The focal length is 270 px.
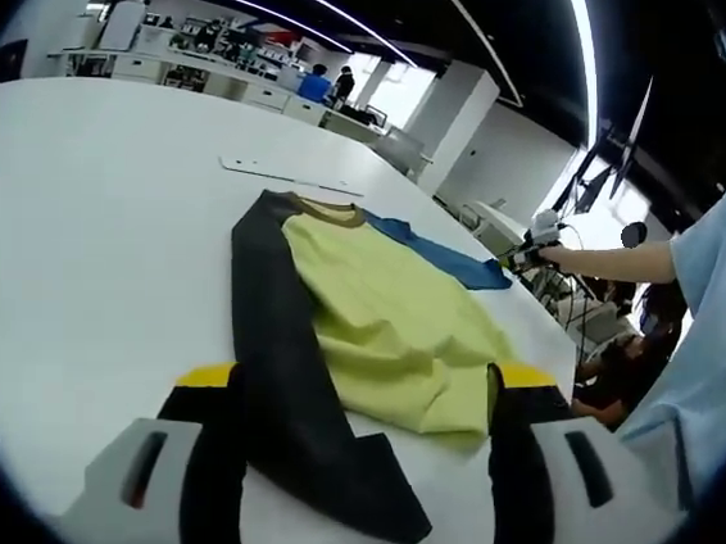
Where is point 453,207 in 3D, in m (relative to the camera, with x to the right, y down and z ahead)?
(1.704, -1.200, 4.792)

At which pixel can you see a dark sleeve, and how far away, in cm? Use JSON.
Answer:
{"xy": [280, 363], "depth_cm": 15.0}

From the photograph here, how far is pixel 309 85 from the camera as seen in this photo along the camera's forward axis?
6.769 ft

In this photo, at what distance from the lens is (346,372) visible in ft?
0.603

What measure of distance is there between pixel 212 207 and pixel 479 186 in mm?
5151

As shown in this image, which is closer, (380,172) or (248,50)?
(380,172)

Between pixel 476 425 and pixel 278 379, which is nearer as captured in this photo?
pixel 278 379

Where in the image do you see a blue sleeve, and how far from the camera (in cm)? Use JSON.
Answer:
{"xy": [434, 253], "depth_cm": 49.0}

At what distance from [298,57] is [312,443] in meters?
5.610

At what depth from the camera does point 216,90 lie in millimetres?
3165

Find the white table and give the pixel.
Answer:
(82, 246)

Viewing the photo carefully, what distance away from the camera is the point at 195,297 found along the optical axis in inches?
6.81

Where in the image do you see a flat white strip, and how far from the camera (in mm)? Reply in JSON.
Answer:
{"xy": [286, 178], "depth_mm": 416}

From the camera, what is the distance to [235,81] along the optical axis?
1896 mm

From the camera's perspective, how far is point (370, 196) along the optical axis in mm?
560

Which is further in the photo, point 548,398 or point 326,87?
point 326,87

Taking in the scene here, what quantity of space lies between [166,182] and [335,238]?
0.224 m

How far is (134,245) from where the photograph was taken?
16.4 centimetres

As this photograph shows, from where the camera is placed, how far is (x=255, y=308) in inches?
6.80

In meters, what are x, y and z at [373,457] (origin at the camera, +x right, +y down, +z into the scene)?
(0.007, 0.117, 0.142)

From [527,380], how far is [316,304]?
15.9 centimetres
